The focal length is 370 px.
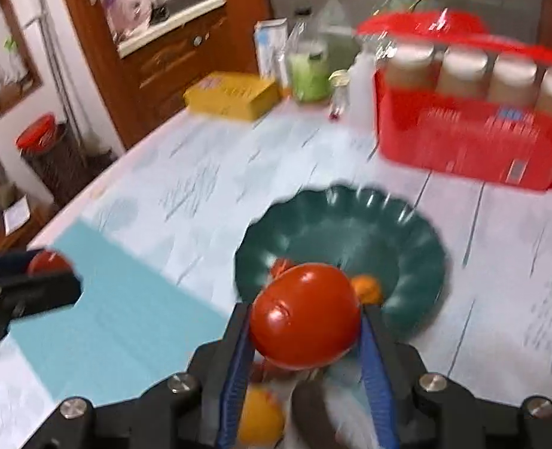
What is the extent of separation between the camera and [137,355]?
0.390 metres

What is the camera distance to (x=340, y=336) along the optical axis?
0.349 ft

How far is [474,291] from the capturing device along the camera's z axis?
0.368 metres

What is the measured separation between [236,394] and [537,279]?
1.375ft

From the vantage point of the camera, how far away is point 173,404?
73 mm

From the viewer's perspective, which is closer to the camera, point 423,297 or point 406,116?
point 423,297

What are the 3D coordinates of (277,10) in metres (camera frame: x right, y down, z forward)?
(-0.005, -0.453, 0.683)

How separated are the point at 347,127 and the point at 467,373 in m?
0.452

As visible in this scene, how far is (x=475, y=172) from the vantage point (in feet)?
1.531

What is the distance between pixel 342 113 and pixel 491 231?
352 mm

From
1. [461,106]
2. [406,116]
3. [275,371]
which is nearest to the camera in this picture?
[275,371]

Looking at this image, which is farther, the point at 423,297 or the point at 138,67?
the point at 138,67

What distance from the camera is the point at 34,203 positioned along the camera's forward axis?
1483 mm

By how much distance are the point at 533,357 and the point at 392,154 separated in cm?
34.8

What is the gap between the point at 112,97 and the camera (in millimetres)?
1281

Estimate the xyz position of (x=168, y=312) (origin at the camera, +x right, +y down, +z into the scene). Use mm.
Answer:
(-132, 107, 425)

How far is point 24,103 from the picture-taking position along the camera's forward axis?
4.328 ft

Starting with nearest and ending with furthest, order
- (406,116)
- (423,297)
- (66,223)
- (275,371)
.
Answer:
(275,371)
(423,297)
(406,116)
(66,223)

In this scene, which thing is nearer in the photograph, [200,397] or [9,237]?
[200,397]

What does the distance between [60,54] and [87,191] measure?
3.526 feet

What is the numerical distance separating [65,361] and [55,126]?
1247 millimetres

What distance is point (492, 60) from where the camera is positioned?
357 millimetres

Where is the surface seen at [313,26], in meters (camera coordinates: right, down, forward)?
(0.061, -0.346, 0.573)
